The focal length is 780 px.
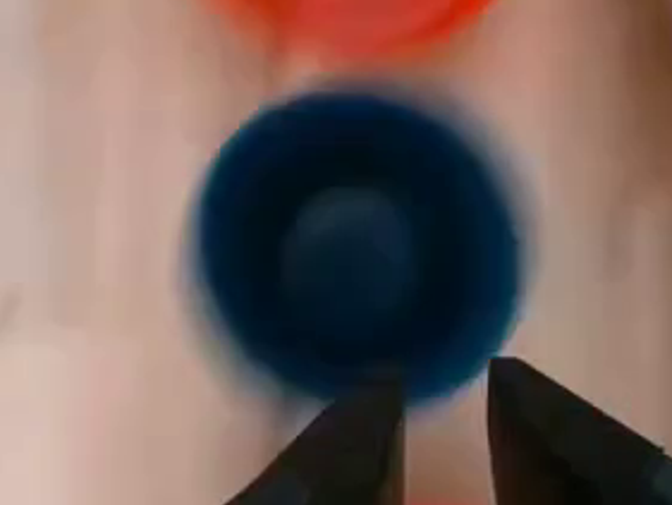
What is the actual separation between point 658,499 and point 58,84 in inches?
10.33

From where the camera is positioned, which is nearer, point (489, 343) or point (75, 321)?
point (489, 343)

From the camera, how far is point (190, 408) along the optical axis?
279 mm

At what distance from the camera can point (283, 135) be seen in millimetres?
192

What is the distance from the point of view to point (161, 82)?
0.280m

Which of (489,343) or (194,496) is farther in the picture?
(194,496)

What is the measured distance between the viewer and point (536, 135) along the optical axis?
27.8 cm

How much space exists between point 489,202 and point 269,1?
0.131 m

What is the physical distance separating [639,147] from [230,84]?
15.0cm

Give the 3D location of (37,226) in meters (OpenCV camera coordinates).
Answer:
(-0.105, -0.009, 0.280)

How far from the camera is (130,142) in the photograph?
0.918ft

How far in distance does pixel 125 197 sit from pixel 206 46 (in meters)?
0.061

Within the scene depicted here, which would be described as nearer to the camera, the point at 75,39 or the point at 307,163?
the point at 307,163

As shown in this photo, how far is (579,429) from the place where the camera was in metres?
0.079

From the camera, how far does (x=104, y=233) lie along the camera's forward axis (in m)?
0.280

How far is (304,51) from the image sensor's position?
11.00 inches

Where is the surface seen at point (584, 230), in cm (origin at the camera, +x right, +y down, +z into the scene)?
(9.1, -0.8, 27.8)
